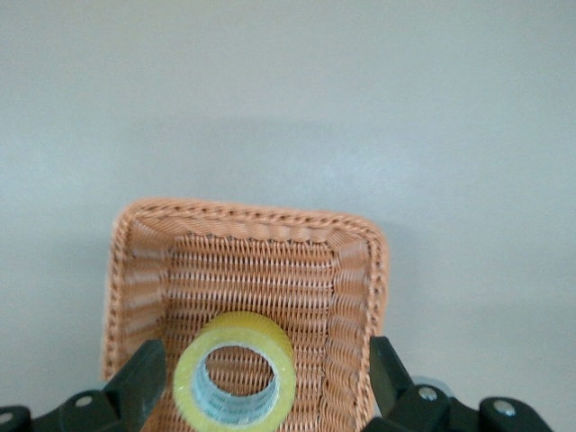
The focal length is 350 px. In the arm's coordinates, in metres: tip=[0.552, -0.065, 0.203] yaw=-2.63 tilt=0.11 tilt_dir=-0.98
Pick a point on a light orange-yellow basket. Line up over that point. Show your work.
Light orange-yellow basket: at (191, 260)
Going straight down, the gripper lands at: (279, 274)
Gap right in the picture ≈ -0.090 m
Gap up in the picture ≈ 0.016 m
Picture right, in the arm's axes = (cos(yaw), sin(yaw)) = (cos(-2.63), sin(-2.63)) = (-0.872, -0.490)
Picture up, in the arm's axes = (-sin(yaw), cos(yaw)) = (0.490, -0.872)
Move = gap right × picture right + gap up × picture up = -0.090 × (-0.872, -0.490) + 0.016 × (0.490, -0.872) = (0.086, 0.030) m
Target = tip + move = (0.552, -0.065) + (0.086, 0.030) = (0.638, -0.035) m
Distance to move = √(0.086² + 0.030²) = 0.091 m
Lined up to begin with (within 0.02 m)? 0.091 ≥ 0.02, so no
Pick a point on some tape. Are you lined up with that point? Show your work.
Tape: at (209, 409)
Going straight down, the gripper lands at: (279, 274)
Gap right in the picture ≈ -0.067 m
Gap up in the picture ≈ -0.122 m
Picture right, in the arm's axes = (cos(yaw), sin(yaw)) = (cos(-2.63), sin(-2.63)) = (-0.872, -0.490)
Picture up, in the arm's axes = (-sin(yaw), cos(yaw)) = (0.490, -0.872)
Move = gap right × picture right + gap up × picture up = -0.067 × (-0.872, -0.490) + (-0.122) × (0.490, -0.872) = (-0.001, 0.139) m
Target = tip + move = (0.552, -0.065) + (-0.001, 0.139) = (0.551, 0.074) m
Distance to move = √((-0.001)² + 0.139²) = 0.139 m
Lined up (within 0.02 m)? 0.139 ≥ 0.02, so no
